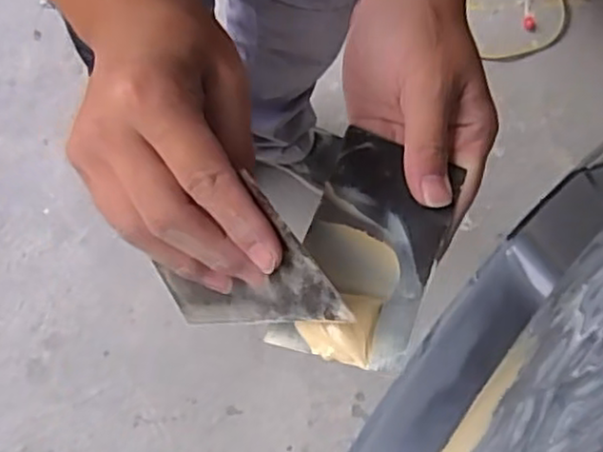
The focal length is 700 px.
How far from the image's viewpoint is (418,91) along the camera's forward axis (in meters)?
0.33

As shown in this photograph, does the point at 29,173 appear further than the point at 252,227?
Yes

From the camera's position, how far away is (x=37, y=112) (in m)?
1.25

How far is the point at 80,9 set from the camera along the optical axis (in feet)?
1.13

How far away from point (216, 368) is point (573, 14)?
877 millimetres

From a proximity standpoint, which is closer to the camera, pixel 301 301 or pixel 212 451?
pixel 301 301

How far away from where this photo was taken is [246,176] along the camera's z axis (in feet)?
0.94

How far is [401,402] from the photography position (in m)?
0.58

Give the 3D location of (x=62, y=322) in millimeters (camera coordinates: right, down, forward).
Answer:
(-392, 157, 1138)

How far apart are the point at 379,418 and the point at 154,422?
0.62 m

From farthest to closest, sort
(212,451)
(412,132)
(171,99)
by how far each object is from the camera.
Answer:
(212,451) → (412,132) → (171,99)

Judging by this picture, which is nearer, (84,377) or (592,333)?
(592,333)

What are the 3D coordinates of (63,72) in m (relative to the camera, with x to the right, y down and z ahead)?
(-0.437, -0.281, 1.268)

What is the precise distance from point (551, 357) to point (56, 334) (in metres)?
0.93

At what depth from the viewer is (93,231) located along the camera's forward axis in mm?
1167

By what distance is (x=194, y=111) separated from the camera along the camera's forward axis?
0.28 m

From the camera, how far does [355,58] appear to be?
14.57 inches

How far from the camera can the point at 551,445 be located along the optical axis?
0.977 ft

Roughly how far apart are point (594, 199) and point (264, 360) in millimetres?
695

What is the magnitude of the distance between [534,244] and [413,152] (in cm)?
26.6

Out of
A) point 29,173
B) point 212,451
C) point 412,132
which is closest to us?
point 412,132

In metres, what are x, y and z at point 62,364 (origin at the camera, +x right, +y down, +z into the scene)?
(-0.388, 0.225, 1.127)

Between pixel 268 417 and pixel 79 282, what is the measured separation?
1.252 ft
